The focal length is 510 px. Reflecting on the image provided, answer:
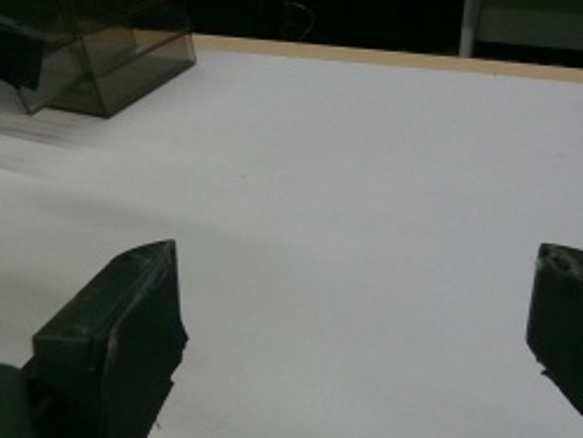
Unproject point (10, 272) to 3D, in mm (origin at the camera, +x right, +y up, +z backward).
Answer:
(-154, -30, -284)

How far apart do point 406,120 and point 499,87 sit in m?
0.100

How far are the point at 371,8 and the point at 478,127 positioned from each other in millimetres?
1674

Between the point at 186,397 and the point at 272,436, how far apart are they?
0.042 metres

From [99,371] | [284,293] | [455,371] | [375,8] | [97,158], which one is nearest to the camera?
[99,371]

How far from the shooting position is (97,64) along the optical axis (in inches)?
16.61

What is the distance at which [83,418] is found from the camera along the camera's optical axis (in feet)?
0.218

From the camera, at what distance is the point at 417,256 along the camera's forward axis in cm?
26.6

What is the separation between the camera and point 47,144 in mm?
409

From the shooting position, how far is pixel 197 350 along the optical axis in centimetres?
22.9

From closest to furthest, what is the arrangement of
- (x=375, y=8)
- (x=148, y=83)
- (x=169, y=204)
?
(x=169, y=204)
(x=148, y=83)
(x=375, y=8)

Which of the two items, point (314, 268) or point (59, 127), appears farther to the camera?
point (59, 127)

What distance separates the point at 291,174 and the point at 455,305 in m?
0.148

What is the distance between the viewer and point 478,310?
0.761ft

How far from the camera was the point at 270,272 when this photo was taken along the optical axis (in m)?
0.265

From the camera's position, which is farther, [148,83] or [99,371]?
[148,83]

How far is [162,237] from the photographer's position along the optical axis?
0.298 m

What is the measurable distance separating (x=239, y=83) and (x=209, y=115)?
0.070 m

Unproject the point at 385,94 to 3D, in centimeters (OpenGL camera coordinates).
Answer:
(7.9, 10.4, -43.1)

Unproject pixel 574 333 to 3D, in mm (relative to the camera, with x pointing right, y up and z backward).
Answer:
(47, -19, -82)

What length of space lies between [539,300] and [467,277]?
0.166 m

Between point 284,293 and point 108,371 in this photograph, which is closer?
point 108,371

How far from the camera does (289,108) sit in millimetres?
424
